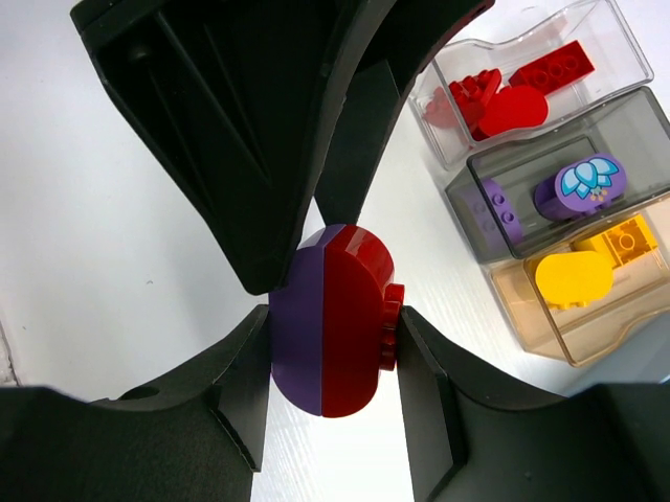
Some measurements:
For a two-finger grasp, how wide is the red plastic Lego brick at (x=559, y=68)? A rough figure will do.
3 cm.
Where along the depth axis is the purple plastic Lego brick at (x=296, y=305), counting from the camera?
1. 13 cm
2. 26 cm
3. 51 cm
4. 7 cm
1.
